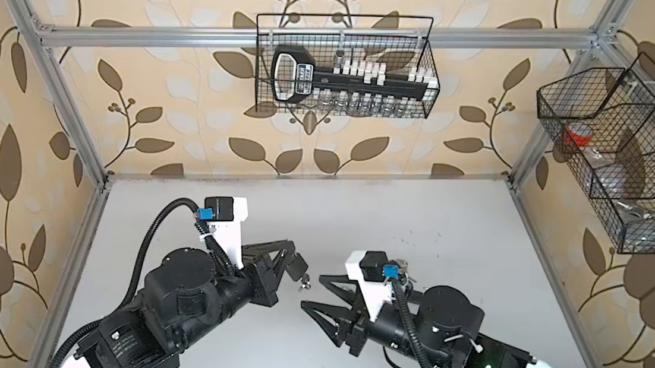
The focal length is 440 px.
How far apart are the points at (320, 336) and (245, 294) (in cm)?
14.8
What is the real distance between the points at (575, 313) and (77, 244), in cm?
123.8
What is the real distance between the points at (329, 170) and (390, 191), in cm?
18.2
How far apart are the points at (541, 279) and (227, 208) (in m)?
0.849
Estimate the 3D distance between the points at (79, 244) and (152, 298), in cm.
80.6
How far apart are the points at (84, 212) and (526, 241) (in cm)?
117.7
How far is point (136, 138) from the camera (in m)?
1.167
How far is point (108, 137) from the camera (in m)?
1.175
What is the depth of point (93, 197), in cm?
125.7
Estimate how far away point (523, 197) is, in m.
1.247
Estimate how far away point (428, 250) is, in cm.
109.1
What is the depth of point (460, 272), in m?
1.034
